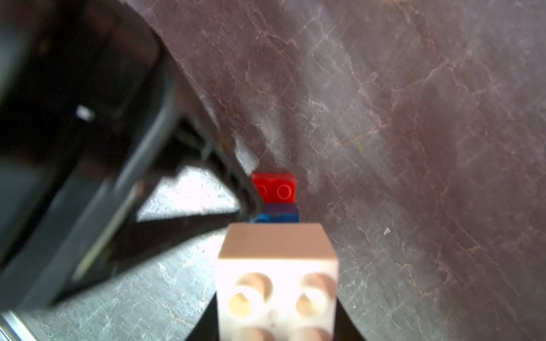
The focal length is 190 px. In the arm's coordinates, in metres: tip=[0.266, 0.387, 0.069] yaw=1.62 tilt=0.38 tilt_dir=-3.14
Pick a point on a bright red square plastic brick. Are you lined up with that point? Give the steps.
Bright red square plastic brick: pixel (275, 185)
Spot straight below the gripper: (269, 230)
Gap right in the image: about 0.004 m
Gap up in the image: about 0.037 m
Image right, in the arm's axes = (cos(yaw), sin(yaw)) = (cos(1.62), sin(1.62)) = (-0.049, 0.999)
Image up, in the arm's axes = (-sin(yaw), cos(yaw)) = (-0.999, -0.049)
Move = gap right * image right + gap up * image up = 0.004 * (-0.049, 0.999) + 0.037 * (-0.999, -0.049) = (-0.037, 0.002) m
Goal = tip + move = (0.266, 0.387) + (-0.037, 0.002) = (0.229, 0.389) m
Distance to move = sqrt((-0.037)^2 + 0.002^2) = 0.037 m
Lined up (within 0.02 m)? 0.037 >= 0.02, so no
